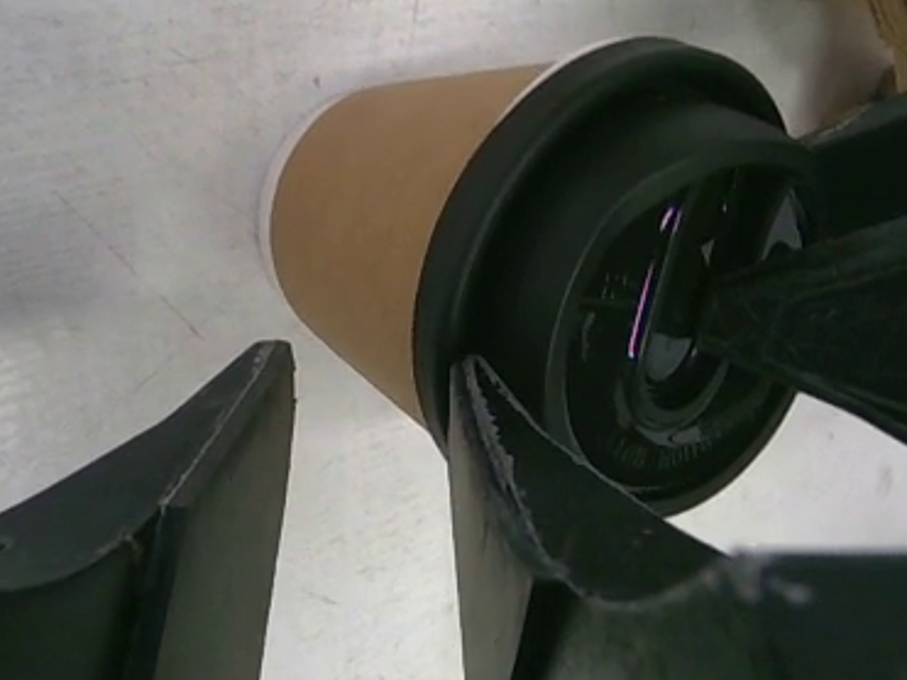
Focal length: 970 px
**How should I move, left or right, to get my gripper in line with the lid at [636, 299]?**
right

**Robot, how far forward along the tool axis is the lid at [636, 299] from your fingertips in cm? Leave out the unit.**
1.2

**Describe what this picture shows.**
A brown paper cup with a black plastic lid lies on its side on a scuffed whitish surface, with dark gripper fingers around it.

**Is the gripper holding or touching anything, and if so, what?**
One of its dark fingers appears to be touching the cup's black lid, but it isn't clear that it has a grip on it.

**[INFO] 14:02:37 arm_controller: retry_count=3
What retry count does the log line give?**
3 retries

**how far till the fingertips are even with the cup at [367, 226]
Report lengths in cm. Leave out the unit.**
3.6

